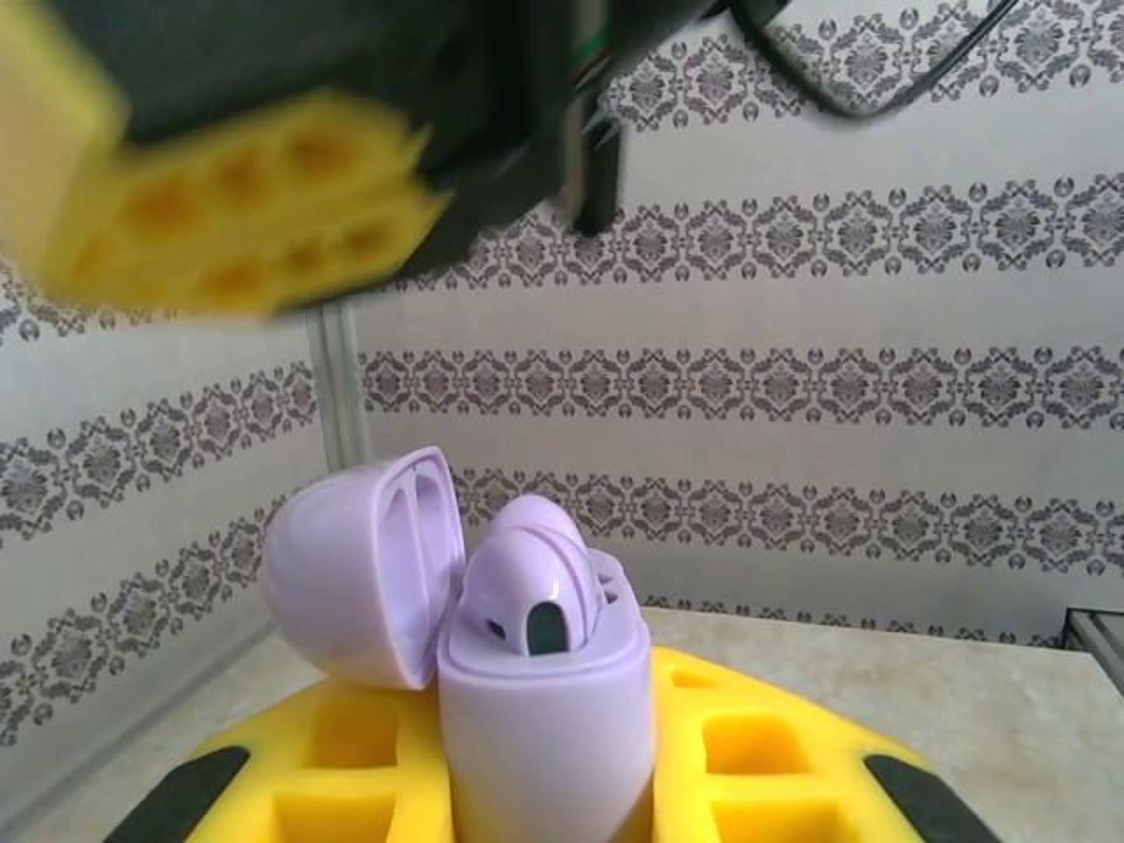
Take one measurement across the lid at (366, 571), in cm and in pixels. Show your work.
Physical size ≈ 2.2 cm
Edge pixels: (342, 473), (396, 687)
Size in pixels = √((396 - 342)² + (687 - 473)²) = 221 px
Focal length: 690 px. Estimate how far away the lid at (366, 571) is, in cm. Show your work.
Depth = focal length · physical size / size in pixels = 690 · 2.2 / 221 = 6.9 cm
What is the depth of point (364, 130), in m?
0.092
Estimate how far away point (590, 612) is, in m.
0.065
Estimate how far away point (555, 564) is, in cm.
6.4
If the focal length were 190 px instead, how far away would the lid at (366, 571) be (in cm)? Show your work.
Depth = focal length · physical size / size in pixels = 190 · 2.2 / 221 = 1.9 cm
